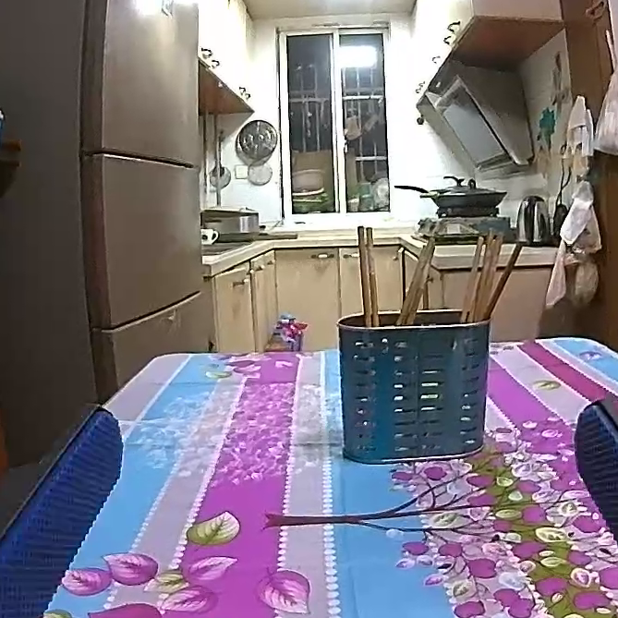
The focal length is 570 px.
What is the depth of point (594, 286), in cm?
173.5
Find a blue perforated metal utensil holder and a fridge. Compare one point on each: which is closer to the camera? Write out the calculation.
Blue perforated metal utensil holder: at (411, 383), depth ≈ 52.9 cm
Fridge: at (57, 0), depth ≈ 102.7 cm
Compare the depths: 52.9 < 102.7
Closer: blue perforated metal utensil holder
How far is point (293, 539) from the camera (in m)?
0.399
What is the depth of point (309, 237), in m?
3.514
